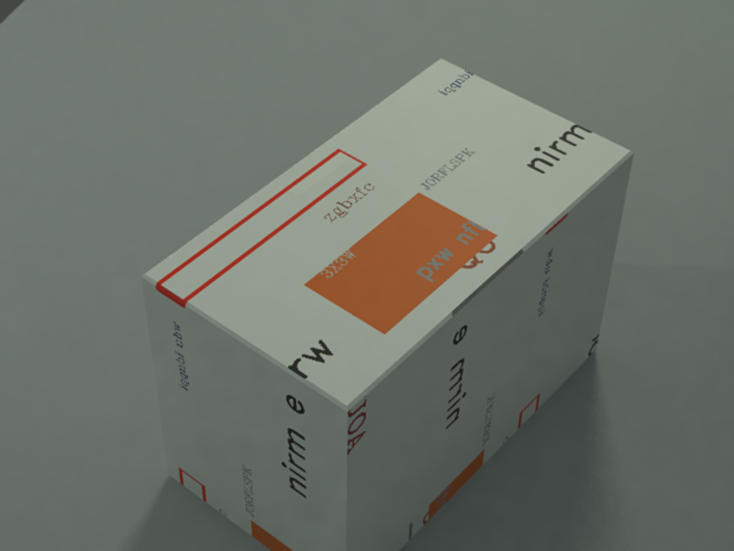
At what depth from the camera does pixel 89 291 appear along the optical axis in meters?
0.459

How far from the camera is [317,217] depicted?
1.197ft

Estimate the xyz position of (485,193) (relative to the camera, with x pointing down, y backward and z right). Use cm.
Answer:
(-2.2, -37.3, 3.2)

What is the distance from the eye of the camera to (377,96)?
537 mm

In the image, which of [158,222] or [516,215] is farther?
[158,222]

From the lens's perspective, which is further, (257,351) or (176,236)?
(176,236)

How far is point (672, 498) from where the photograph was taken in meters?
0.403

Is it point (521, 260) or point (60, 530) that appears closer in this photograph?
point (521, 260)

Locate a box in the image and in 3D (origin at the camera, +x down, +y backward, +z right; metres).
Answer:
(384, 313), at (0.009, -0.340, 0.004)

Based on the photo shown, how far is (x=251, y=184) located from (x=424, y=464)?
162 mm

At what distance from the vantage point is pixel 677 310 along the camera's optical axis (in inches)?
18.00

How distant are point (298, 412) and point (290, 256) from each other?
1.68 inches

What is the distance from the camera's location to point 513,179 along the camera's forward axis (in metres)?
0.377

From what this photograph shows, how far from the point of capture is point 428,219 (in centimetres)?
36.5

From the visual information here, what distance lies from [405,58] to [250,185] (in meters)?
0.097

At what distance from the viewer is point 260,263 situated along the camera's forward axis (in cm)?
35.2

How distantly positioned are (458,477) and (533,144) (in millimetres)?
96

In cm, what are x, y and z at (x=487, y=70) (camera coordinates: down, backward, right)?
(-8.1, -55.1, 4.8)
